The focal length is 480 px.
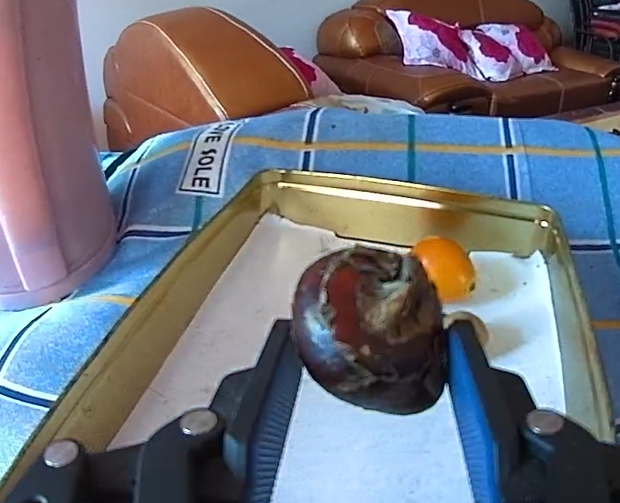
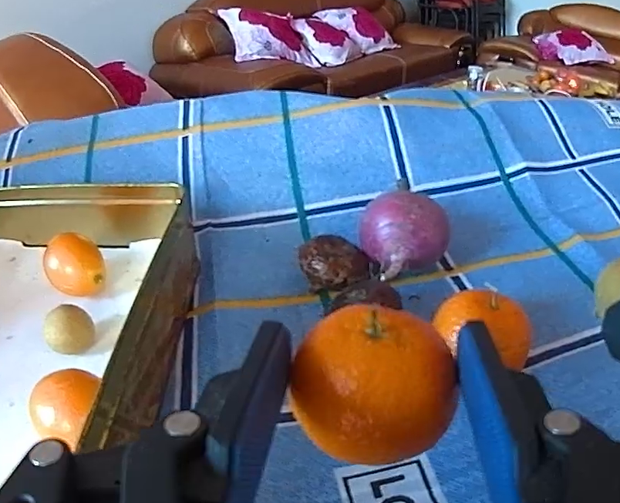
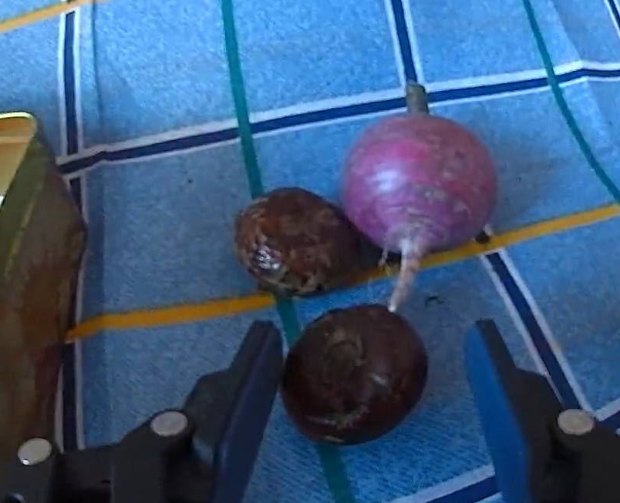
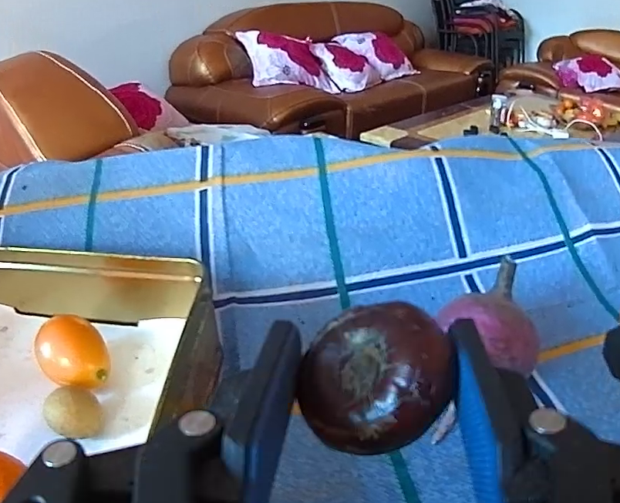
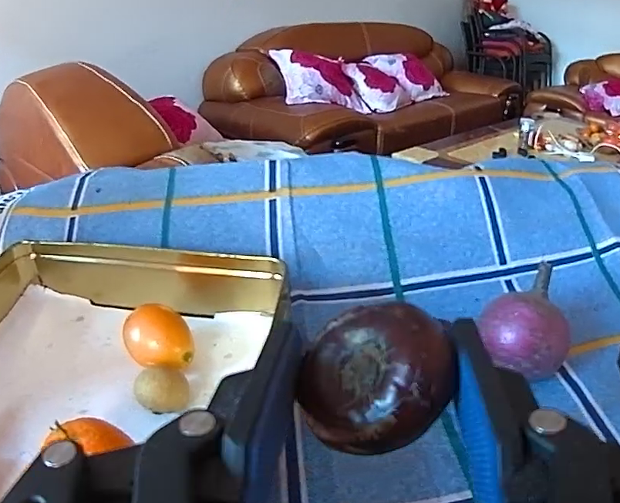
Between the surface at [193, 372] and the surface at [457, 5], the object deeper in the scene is the surface at [457, 5].
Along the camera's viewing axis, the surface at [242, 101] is 236.9cm out.
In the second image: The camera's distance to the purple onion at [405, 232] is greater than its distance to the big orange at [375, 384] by 14.3cm.
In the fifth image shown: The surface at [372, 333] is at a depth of 10.8cm.
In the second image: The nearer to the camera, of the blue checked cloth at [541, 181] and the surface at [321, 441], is the surface at [321, 441].
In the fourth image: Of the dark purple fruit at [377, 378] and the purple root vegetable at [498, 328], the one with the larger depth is the purple root vegetable.
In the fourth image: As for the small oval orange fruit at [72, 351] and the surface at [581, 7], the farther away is the surface at [581, 7].
